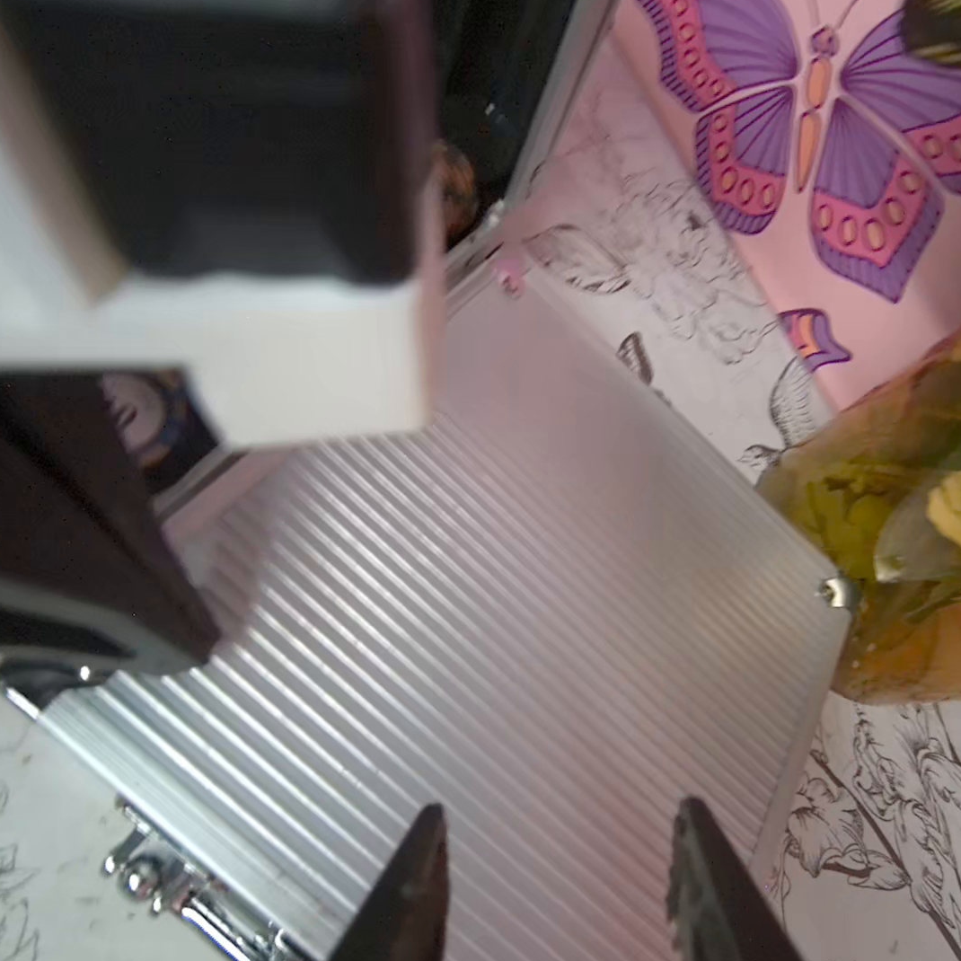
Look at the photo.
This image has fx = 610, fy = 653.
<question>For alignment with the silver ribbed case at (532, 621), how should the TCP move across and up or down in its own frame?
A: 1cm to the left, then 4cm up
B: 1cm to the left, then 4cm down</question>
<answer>B</answer>
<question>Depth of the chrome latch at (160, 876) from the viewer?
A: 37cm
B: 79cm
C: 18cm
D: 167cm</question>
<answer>C</answer>
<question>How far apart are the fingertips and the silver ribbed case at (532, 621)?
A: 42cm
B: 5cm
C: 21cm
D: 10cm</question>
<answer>D</answer>
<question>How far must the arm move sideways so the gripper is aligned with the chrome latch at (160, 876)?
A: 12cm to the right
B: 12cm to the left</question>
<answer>B</answer>
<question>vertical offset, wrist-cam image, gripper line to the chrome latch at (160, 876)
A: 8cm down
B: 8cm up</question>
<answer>A</answer>
